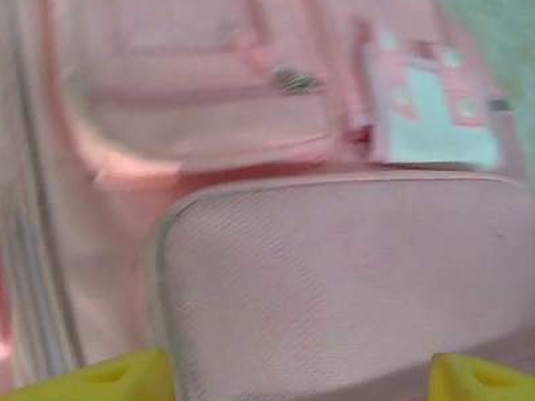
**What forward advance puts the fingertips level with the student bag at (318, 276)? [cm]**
9.1 cm.

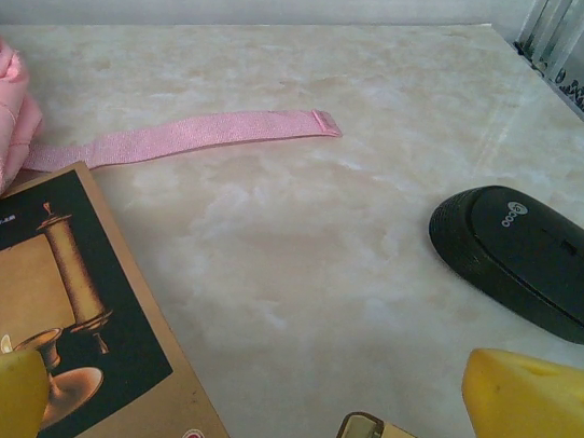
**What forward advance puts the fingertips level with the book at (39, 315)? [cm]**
7.1 cm.

